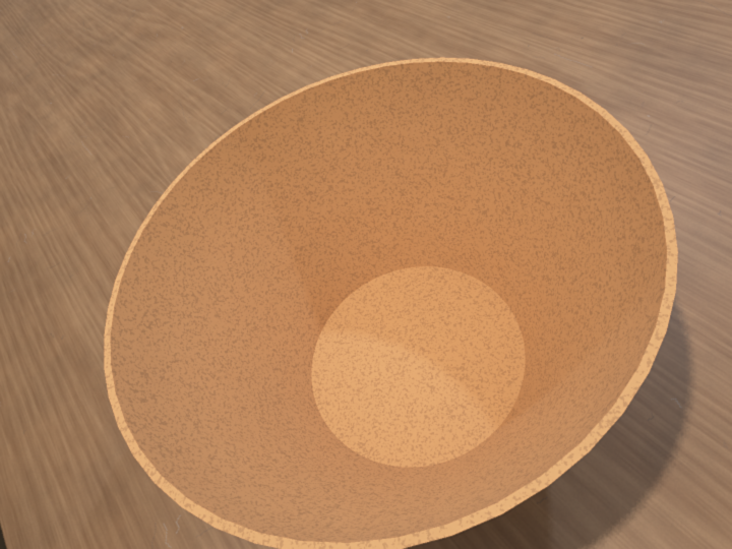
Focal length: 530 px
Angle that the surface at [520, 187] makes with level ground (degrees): 65
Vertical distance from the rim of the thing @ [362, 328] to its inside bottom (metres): 0.117
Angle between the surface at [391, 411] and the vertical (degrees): 90
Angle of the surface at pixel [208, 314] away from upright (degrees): 23
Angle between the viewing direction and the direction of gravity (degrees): 38
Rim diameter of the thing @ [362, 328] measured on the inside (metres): 0.231
